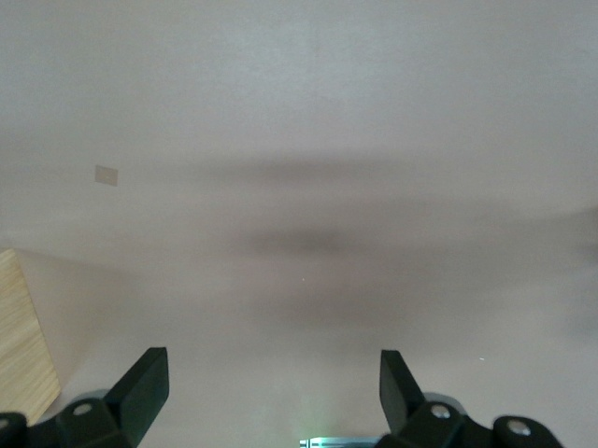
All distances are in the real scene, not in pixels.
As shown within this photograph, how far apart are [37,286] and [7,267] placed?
0.05m

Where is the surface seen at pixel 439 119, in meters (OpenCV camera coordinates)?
(0.177, -0.137, 0.460)

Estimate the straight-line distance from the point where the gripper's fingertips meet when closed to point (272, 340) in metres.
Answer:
0.42

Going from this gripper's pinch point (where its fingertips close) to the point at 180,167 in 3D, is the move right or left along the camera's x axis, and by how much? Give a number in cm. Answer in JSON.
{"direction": "left", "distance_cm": 15.0}

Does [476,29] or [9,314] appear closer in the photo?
[476,29]

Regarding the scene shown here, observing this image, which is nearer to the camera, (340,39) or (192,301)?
(340,39)

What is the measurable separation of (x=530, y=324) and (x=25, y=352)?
771 millimetres

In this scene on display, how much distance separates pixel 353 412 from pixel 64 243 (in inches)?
20.94

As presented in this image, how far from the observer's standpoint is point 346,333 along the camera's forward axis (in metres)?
0.56

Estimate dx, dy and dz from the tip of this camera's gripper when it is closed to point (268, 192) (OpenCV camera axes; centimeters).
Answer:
(-3.4, -10.4, 32.8)

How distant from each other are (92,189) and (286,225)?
26.8cm

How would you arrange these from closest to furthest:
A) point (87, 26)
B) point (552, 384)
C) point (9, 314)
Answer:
point (87, 26) → point (9, 314) → point (552, 384)

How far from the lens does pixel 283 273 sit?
531 millimetres

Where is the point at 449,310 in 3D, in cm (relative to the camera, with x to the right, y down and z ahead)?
(22.8, 13.0, 55.2)

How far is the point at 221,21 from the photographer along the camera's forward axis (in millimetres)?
424

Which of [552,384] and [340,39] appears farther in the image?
[552,384]

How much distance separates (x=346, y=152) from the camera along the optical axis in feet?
1.55

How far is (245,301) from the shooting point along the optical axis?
1.795 feet

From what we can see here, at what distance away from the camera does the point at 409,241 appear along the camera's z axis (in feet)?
1.69

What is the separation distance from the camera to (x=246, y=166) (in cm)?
48.0

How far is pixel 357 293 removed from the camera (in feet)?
1.78

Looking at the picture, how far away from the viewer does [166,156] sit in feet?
1.56

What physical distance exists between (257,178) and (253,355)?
287 millimetres

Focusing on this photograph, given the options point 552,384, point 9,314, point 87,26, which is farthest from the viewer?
point 552,384

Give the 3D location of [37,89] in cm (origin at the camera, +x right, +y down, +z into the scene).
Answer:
(-32.9, -17.1, 44.8)

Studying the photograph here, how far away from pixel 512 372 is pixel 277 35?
2.051ft

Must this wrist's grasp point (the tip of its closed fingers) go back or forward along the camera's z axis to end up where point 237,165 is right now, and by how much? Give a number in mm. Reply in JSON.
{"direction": "forward", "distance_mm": 316}
